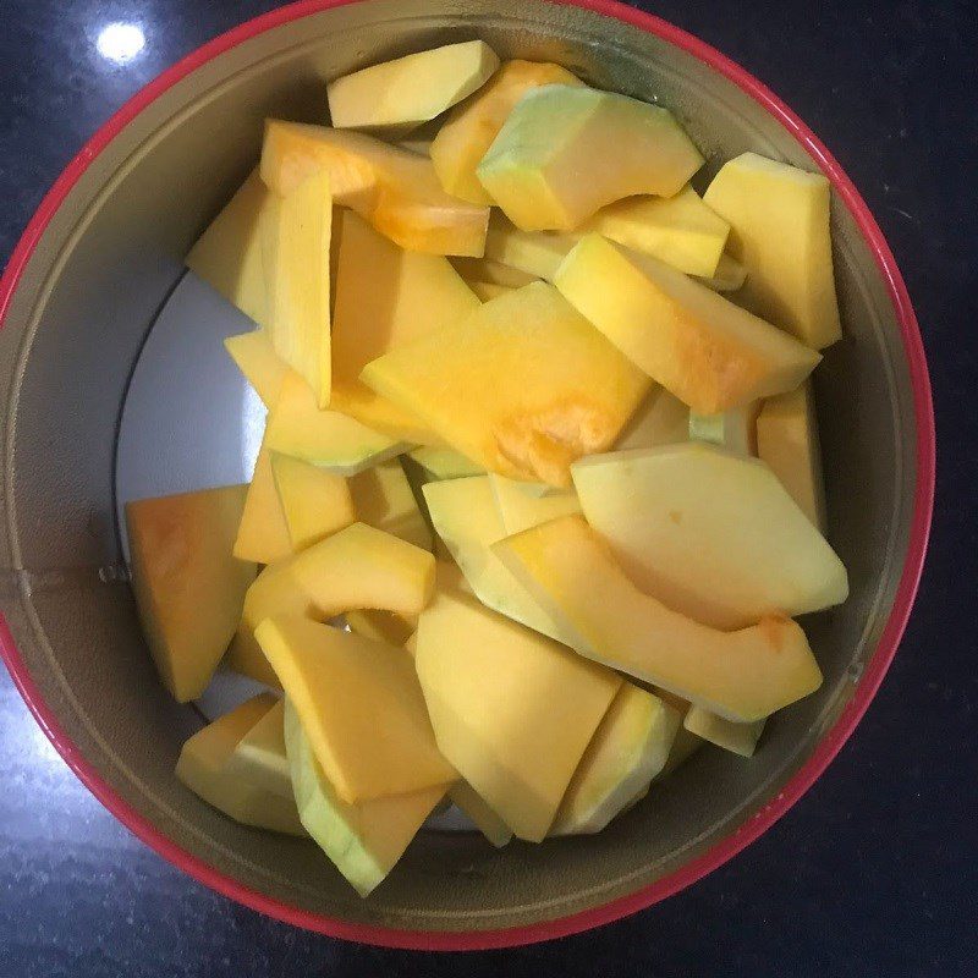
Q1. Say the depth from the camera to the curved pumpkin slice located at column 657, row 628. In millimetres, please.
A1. 329 mm

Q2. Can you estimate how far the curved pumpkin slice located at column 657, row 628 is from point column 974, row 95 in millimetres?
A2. 207 mm

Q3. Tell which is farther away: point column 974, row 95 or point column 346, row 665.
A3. point column 974, row 95

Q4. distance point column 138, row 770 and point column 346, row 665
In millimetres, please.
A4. 58 mm

